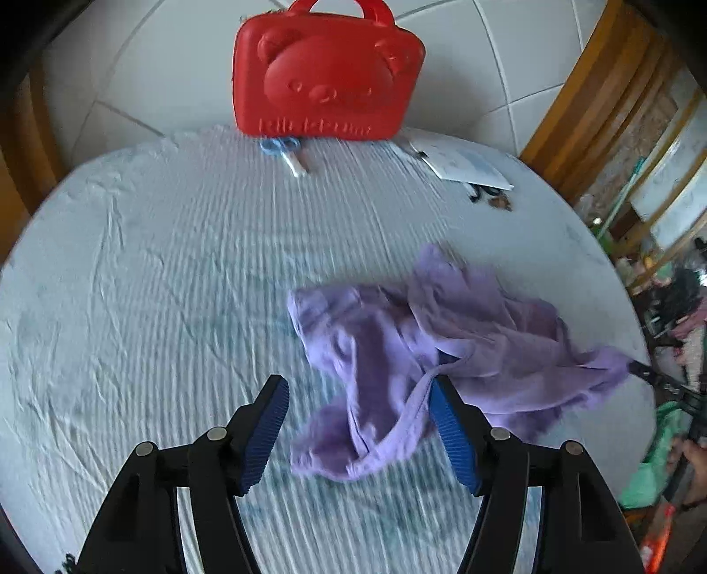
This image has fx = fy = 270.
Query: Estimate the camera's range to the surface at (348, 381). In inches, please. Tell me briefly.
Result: From the lens, the surface at (348, 381) is about 9in away.
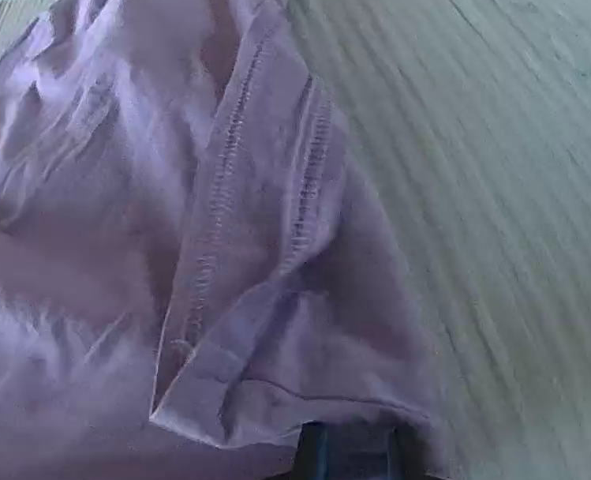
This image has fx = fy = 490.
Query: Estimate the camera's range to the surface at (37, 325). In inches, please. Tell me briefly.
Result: From the lens, the surface at (37, 325) is about 6in away.
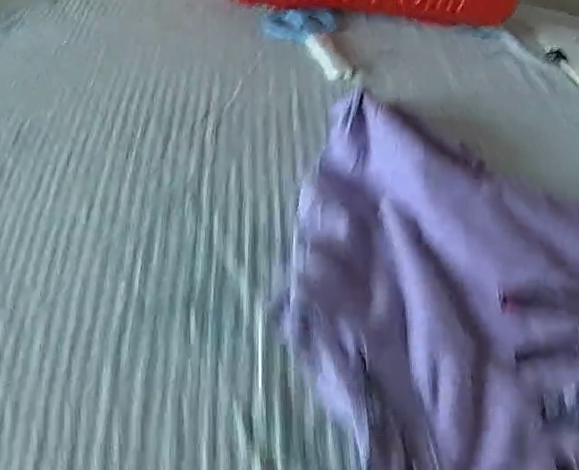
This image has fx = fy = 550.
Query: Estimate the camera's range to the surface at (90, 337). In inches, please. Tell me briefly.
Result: From the lens, the surface at (90, 337) is about 12in away.
